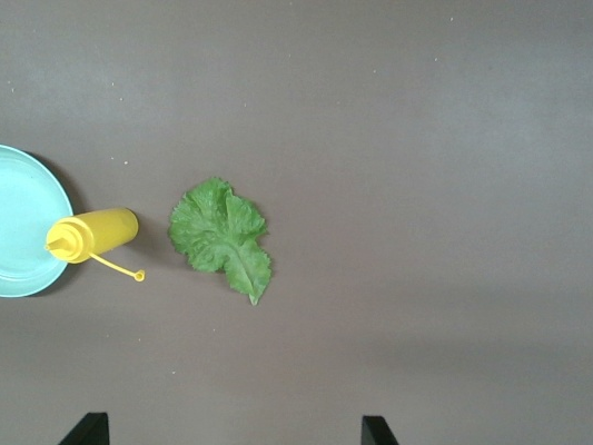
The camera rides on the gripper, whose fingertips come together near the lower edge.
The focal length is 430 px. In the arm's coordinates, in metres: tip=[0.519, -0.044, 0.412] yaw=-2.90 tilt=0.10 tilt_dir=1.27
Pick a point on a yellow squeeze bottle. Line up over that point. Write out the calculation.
Yellow squeeze bottle: at (78, 238)
Spot straight below the gripper: (272, 251)
Error right in the picture: about -0.186 m
Error up in the picture: about 0.038 m
Picture right, in the arm's axes = (cos(yaw), sin(yaw)) = (cos(-2.90), sin(-2.90)) = (-0.971, -0.239)
Picture up, in the arm's axes = (-sin(yaw), cos(yaw)) = (0.239, -0.971)
Move = error right * picture right + error up * picture up = -0.186 * (-0.971, -0.239) + 0.038 * (0.239, -0.971) = (0.190, 0.008) m
Target = tip + move = (0.519, -0.044) + (0.190, 0.008) = (0.709, -0.036) m
Length of the move = sqrt(0.190^2 + 0.008^2) = 0.190 m
Lined up before the move (within 0.02 m)? 0.190 >= 0.02, so no
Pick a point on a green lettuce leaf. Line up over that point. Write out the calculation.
Green lettuce leaf: at (216, 228)
Spot straight below the gripper: (272, 251)
Error right in the picture: about -0.070 m
Error up in the picture: about 0.033 m
Picture right, in the arm's axes = (cos(yaw), sin(yaw)) = (cos(-2.90), sin(-2.90)) = (-0.971, -0.239)
Picture up, in the arm's axes = (-sin(yaw), cos(yaw)) = (0.239, -0.971)
Move = error right * picture right + error up * picture up = -0.070 * (-0.971, -0.239) + 0.033 * (0.239, -0.971) = (0.076, -0.015) m
Target = tip + move = (0.519, -0.044) + (0.076, -0.015) = (0.595, -0.059) m
Length of the move = sqrt(0.076^2 + (-0.015)^2) = 0.077 m
Lined up before the move (within 0.02 m)? 0.077 >= 0.02, so no
